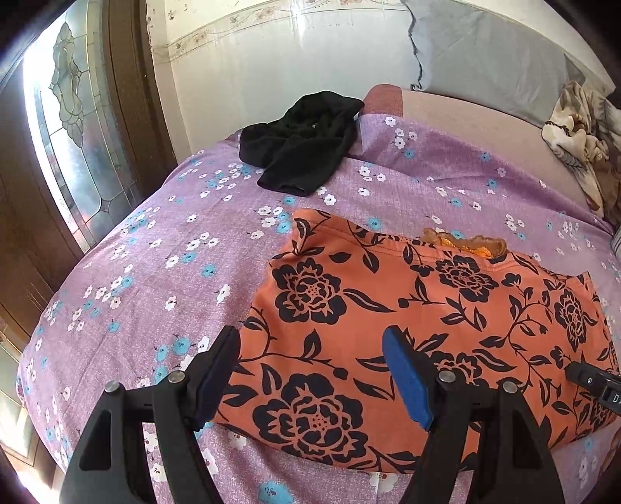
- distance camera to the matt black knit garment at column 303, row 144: 17 in
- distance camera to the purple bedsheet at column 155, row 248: 13 in
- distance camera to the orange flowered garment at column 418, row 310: 8 in
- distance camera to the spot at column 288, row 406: 5 in
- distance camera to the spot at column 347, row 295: 9 in
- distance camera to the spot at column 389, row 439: 5 in
